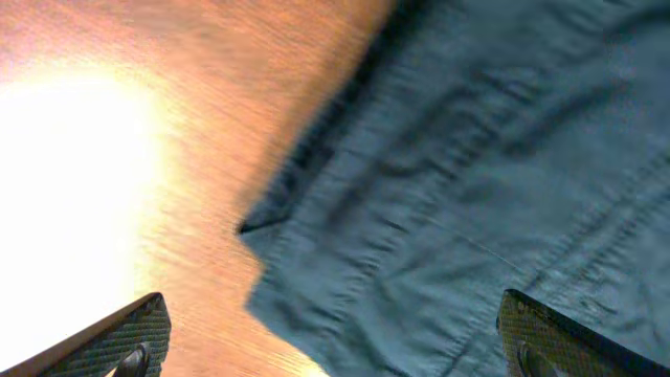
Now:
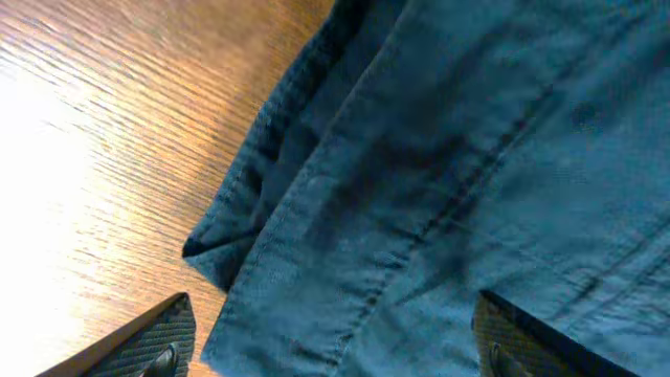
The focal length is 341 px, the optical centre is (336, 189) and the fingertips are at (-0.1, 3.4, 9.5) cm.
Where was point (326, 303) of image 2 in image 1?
[335, 271]
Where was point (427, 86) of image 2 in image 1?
[408, 126]
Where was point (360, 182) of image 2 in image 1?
[362, 186]
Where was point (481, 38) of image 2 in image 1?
[441, 95]
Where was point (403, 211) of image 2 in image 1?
[391, 207]
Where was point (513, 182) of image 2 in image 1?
[469, 192]
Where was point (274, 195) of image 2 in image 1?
[301, 193]
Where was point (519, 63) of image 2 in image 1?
[469, 113]
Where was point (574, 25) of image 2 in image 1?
[501, 90]
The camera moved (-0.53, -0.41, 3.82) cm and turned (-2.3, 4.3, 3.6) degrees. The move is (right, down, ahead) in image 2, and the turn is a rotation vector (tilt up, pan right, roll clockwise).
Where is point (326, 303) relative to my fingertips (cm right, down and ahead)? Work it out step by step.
In image 1: (335, 271)
Lens distortion: small
Without the rotation = (335, 271) rotated by (2.3, -4.3, -3.6) degrees = (314, 258)
Parallax in y = 258 − 303 = -45 px
Pixels from centre = 258 − 189 = 69 px
Depth = (focal length × move down − pixels from centre × move ahead) ÷ parallax = (341 × (-0.41) − 69 × 3.82) ÷ (-45) = (-139.81 − 263.58) ÷ (-45) = -403.39 ÷ (-45) = 9.0 cm
Right of the camera = (x − centre x) × depth ÷ focal length = (326 − 336) × 9.0 ÷ 341 = -0.3 cm
Down from the camera = (y − centre y) × depth ÷ focal length = (303 − 189) × 9.0 ÷ 341 = 3.0 cm
Offset = (right, down, depth) − fingertips = (-0.3, 3.0, 9.0) − (-0.1, 3.4, 9.5) = (-0.2, -0.4, -0.5) cm
Between the fingers? yes
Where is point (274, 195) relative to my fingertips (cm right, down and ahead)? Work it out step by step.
In image 1: (301, 193)
Lens distortion: small
Without the rotation = (301, 193) rotated by (2.3, -4.3, -3.6) degrees = (275, 182)
Parallax in y = 182 − 195 = -13 px
Pixels from centre = 182 − 189 = -7 px
Depth = (focal length × move down − pixels from centre × move ahead) ÷ parallax = (341 × (-0.41) − (-7) × 3.82) ÷ (-13) = (-139.81 − (-26.74)) ÷ (-13) = -113.07 ÷ (-13) = 8.7 cm
Right of the camera = (x − centre x) × depth ÷ focal length = (274 − 336) × 8.7 ÷ 341 = -1.6 cm
Down from the camera = (y − centre y) × depth ÷ focal length = (195 − 189) × 8.7 ÷ 341 = 0.2 cm
Offset = (right, down, depth) − fingertips = (-1.6, 0.2, 8.7) − (-0.1, 3.4, 9.5) = (-1.5, -3.2, -0.8) cm
Between the fingers? no
